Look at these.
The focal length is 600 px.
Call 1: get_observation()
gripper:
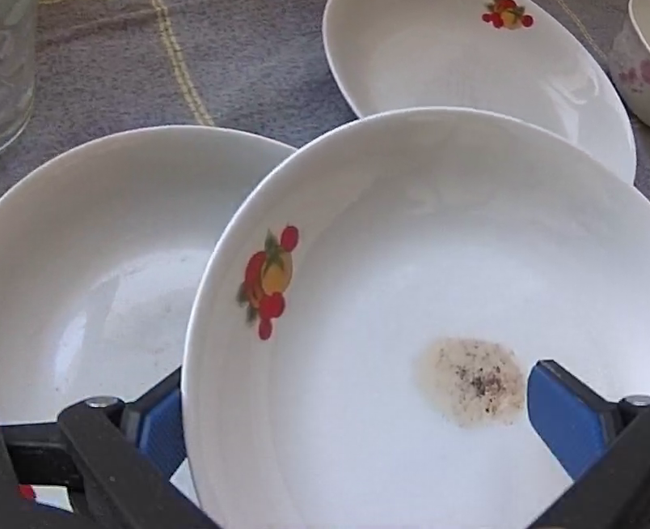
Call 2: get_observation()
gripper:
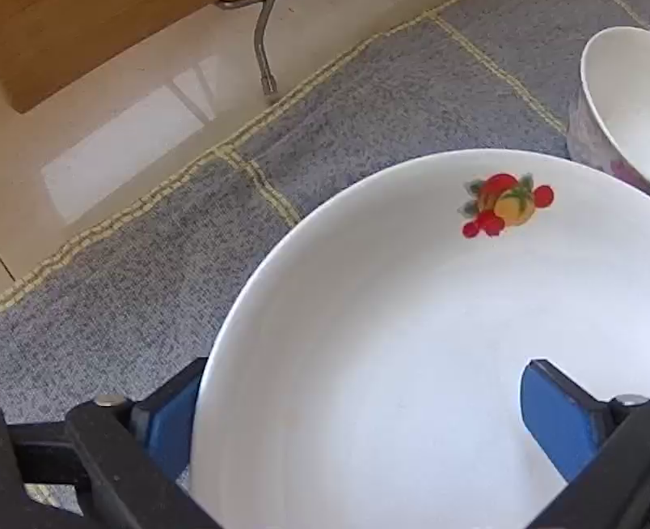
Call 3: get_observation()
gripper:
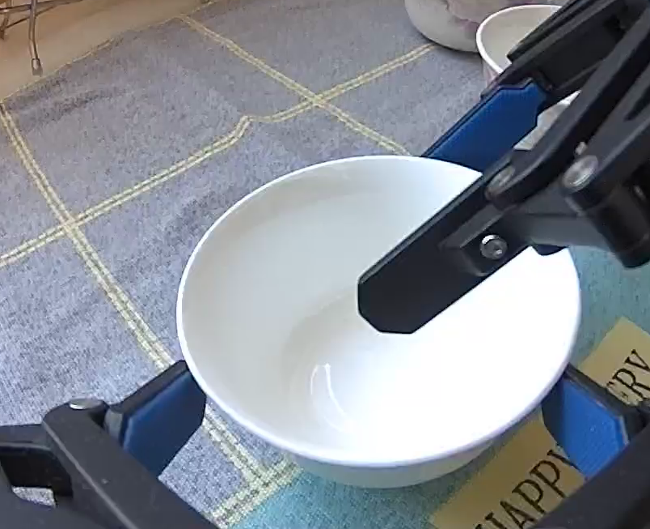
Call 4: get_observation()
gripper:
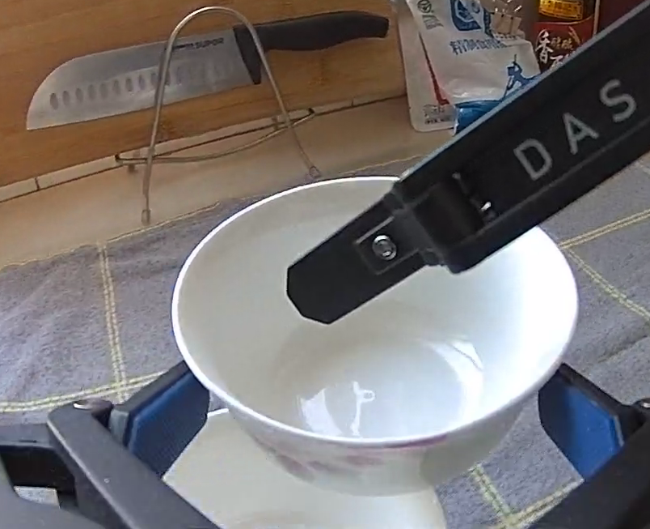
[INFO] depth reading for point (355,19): 46.4 cm
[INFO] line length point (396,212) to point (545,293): 6.5 cm
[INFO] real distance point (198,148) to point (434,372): 43.5 cm
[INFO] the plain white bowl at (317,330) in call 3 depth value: 18.5 cm
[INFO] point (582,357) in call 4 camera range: 31.7 cm
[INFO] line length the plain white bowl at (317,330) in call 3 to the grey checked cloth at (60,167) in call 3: 19.0 cm
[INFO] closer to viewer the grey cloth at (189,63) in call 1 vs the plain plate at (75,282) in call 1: the plain plate
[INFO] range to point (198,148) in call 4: 55.4 cm
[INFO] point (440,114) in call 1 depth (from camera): 17.2 cm
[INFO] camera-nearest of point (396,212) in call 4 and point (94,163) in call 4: point (396,212) in call 4
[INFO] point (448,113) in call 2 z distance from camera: 29.1 cm
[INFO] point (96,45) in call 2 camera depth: 20.5 cm
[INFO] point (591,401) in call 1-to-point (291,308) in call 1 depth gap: 4.1 cm
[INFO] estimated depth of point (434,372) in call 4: 17.0 cm
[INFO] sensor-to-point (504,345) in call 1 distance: 18.1 cm
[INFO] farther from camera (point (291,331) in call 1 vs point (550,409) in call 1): point (291,331) in call 1
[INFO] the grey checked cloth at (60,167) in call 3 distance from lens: 29.5 cm
